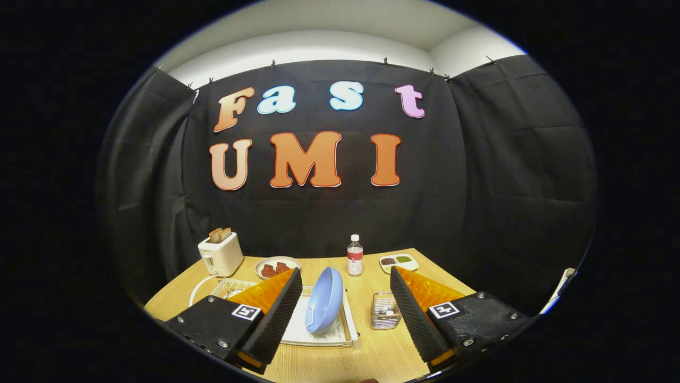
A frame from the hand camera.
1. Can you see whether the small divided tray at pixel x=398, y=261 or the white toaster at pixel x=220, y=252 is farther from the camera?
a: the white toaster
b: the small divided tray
b
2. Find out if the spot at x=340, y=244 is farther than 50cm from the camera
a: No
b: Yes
b
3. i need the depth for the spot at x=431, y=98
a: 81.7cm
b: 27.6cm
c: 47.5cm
a
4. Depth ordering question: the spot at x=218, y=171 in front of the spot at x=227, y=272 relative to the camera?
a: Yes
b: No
b
